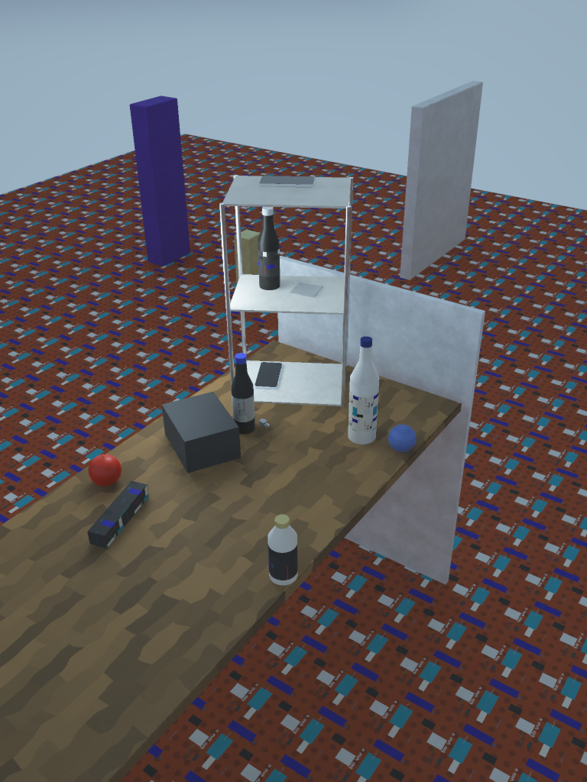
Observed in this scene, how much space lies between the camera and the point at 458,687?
235.8cm

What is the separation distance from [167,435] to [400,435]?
63.0 centimetres

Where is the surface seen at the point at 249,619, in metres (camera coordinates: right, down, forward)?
(-0.090, 0.468, 1.600)

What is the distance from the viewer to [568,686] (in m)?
2.357

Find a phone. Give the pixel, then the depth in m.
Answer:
(287, 181), 2.081 m

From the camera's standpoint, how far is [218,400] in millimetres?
2107

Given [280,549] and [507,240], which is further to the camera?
[507,240]

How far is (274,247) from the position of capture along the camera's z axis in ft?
7.067

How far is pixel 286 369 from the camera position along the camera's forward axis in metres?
2.420

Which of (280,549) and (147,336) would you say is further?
(147,336)

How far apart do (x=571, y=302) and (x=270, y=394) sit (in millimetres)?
2836

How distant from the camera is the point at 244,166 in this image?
6815 millimetres

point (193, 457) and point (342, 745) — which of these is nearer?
point (193, 457)

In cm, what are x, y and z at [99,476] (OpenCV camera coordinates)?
(-47.5, 20.9, 191.9)

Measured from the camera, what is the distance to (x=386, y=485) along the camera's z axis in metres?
1.965

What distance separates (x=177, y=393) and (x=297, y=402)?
158.8 centimetres

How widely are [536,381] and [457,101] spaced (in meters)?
1.834

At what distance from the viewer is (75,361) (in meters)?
4.017
